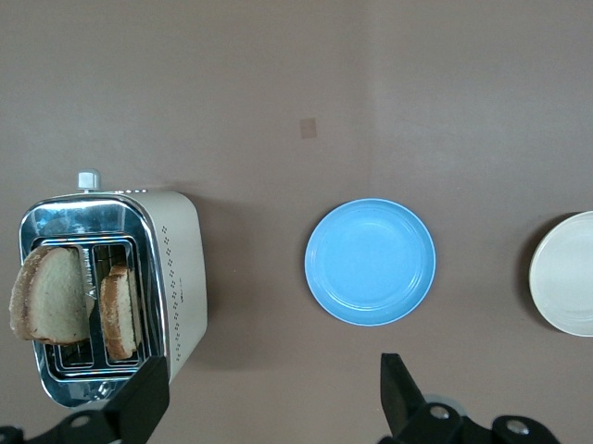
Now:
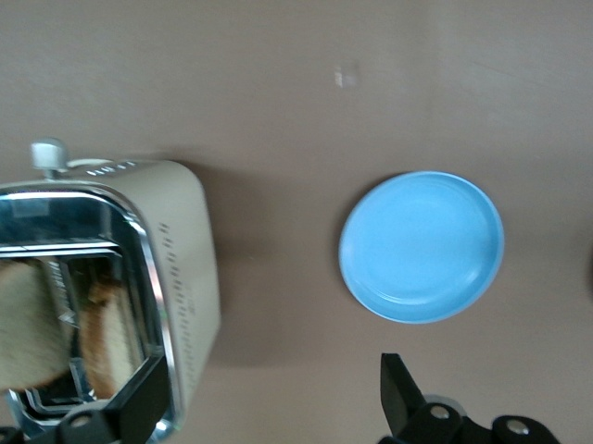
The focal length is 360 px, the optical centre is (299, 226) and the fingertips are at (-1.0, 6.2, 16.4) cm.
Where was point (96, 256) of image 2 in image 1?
[116, 244]
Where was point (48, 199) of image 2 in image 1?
[86, 203]
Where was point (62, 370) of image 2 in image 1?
[81, 338]
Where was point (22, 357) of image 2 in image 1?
[56, 317]
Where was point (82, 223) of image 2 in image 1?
[109, 220]
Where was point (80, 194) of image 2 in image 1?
[108, 201]
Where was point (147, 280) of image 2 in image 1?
[150, 264]
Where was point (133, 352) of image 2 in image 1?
[135, 319]
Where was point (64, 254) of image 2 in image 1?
[94, 243]
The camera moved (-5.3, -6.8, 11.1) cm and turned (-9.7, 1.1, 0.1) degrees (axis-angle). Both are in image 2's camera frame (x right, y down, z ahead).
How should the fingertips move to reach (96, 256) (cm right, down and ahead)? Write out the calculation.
Same point in image 1: (116, 244)
Lens distortion: small
With the camera's turn undone = (116, 244) rotated by (9.7, -1.1, -0.1) degrees = (106, 183)
Parallax in y = 183 − 256 = -73 px
Pixels from centre = 183 − 226 = -43 px
Depth = (focal length × move down − pixels from centre × move ahead) ÷ parallax = (360 × (-6.8) − (-43) × 11.1) ÷ (-73) = (-2448 − (-477.3)) ÷ (-73) = -1970.7 ÷ (-73) = 27.0 cm
Right of the camera = (x − centre x) × depth ÷ focal length = (96 − 299) × 27.0 ÷ 360 = -15.2 cm
Down from the camera = (y − centre y) × depth ÷ focal length = (256 − 226) × 27.0 ÷ 360 = 2.2 cm
Offset = (right, down, depth) − fingertips = (-15.2, 2.2, 27.0) − (-1.0, 6.2, 16.4) = (-14.2, -4.0, 10.6) cm
Would closing now pinch that exact spot? no
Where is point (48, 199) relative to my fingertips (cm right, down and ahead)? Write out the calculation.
Same point in image 1: (86, 203)
Lens distortion: small
With the camera's turn undone = (86, 203) rotated by (9.7, -1.1, -0.1) degrees = (71, 140)
Parallax in y = 140 − 199 = -59 px
Pixels from centre = 140 − 226 = -86 px
Depth = (focal length × move down − pixels from centre × move ahead) ÷ parallax = (360 × (-6.8) − (-86) × 11.1) ÷ (-59) = (-2448 − (-954.6)) ÷ (-59) = -1493.4 ÷ (-59) = 25.3 cm
Right of the camera ≈ -17.8 cm
Down from the camera ≈ -1.9 cm
Offset = (right, down, depth) − fingertips = (-17.8, -1.9, 25.3) − (-1.0, 6.2, 16.4) = (-16.8, -8.1, 8.9) cm
Would closing now pinch that exact spot? no
